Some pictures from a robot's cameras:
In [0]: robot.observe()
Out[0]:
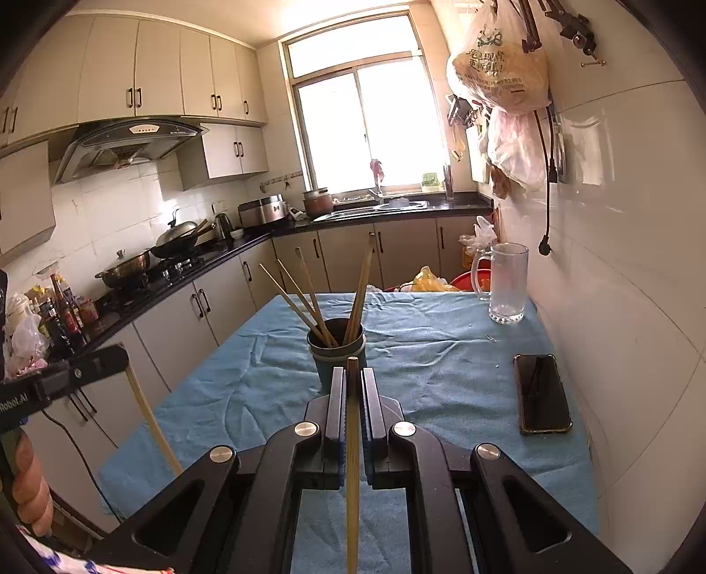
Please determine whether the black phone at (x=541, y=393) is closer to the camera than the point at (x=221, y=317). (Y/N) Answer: Y
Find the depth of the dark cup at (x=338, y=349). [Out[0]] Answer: 355mm
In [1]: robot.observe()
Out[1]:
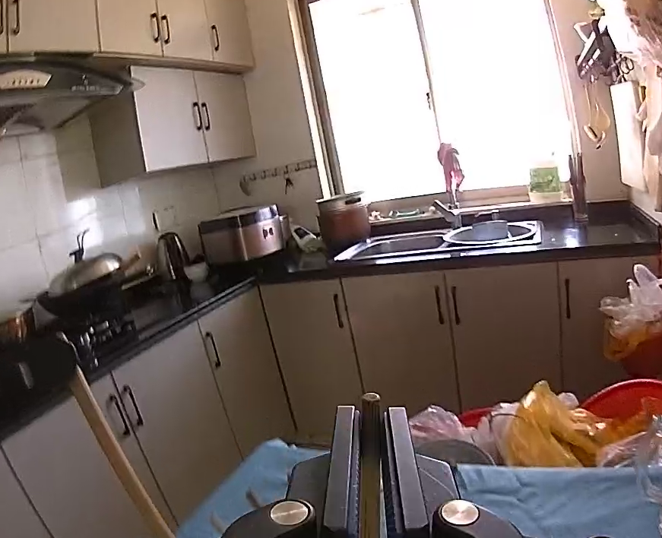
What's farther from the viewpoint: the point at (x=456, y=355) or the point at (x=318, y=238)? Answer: the point at (x=318, y=238)
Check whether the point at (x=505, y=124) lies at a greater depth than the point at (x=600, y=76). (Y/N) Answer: Y
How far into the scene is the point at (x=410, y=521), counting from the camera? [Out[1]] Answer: 73mm
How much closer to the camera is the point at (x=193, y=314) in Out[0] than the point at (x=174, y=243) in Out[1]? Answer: 802mm
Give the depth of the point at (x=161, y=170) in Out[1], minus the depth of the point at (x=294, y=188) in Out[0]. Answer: -409mm
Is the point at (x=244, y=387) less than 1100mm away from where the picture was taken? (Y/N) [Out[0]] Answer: Y
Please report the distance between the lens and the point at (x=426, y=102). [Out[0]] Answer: 1592mm
